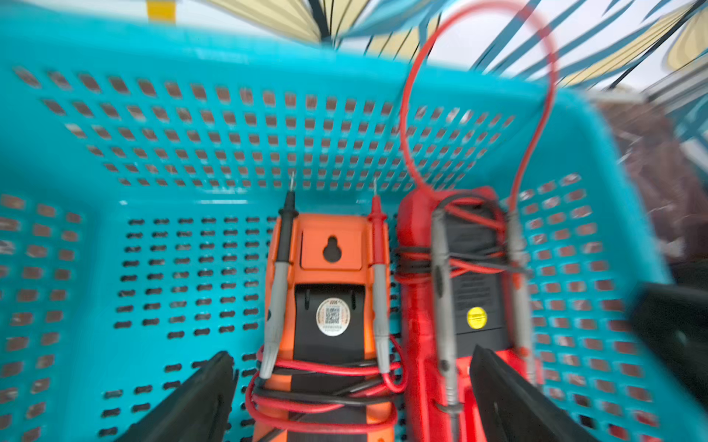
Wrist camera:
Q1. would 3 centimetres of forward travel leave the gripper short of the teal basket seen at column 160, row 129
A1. Yes.

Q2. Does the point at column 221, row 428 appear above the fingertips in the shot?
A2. No.

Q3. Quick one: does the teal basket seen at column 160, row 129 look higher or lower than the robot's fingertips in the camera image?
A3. Higher.

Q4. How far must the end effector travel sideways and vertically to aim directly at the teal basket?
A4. 10.1 centimetres to the left, then 6.9 centimetres up.

